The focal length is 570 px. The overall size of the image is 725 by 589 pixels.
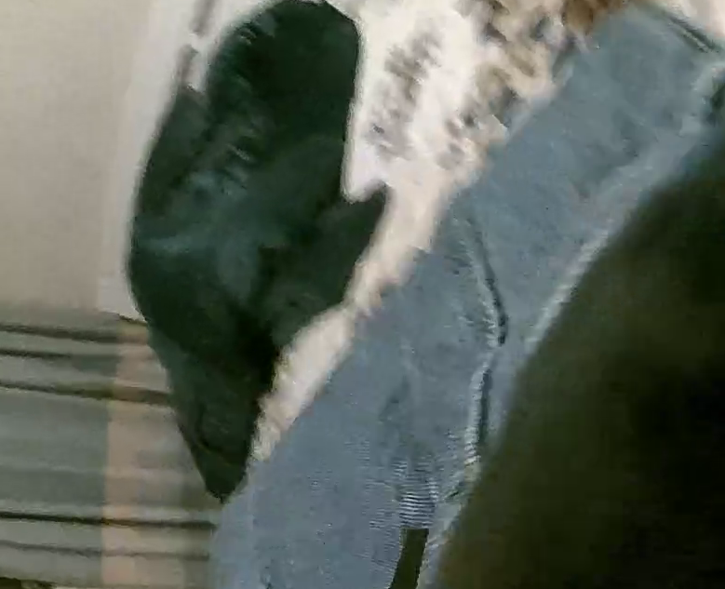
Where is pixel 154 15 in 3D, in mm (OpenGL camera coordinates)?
(-760, 981, -1747)

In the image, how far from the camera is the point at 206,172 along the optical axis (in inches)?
57.94

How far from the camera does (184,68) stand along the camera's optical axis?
6.210ft

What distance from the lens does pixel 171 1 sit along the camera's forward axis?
1725 mm

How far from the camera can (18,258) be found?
2.225 metres

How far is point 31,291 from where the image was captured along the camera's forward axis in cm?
233.8

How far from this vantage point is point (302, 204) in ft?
3.989

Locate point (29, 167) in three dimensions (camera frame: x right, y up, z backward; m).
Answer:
(-1.357, 0.561, -2.000)

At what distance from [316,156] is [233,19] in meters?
0.866

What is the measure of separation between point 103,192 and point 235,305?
125.8cm

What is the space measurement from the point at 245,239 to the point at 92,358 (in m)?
1.432

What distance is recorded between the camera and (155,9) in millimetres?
1733

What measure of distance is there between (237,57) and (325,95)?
0.387 metres

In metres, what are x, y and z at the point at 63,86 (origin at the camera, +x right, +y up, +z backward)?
(-1.138, 0.806, -1.839)

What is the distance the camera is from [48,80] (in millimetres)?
1809

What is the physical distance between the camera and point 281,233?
120.7cm
